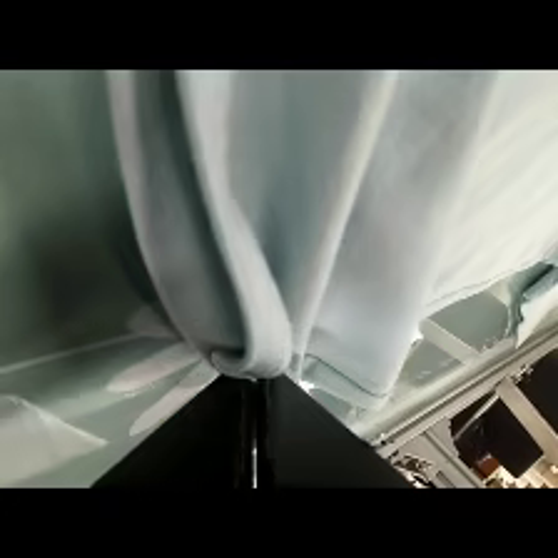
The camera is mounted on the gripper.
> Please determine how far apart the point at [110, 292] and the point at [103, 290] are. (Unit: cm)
0.2 centimeters
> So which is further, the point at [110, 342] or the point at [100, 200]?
the point at [110, 342]
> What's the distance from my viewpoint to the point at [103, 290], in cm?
11.4 centimeters
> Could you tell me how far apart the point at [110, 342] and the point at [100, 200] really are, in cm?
3.8 centimeters
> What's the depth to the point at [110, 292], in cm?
11.6 centimeters
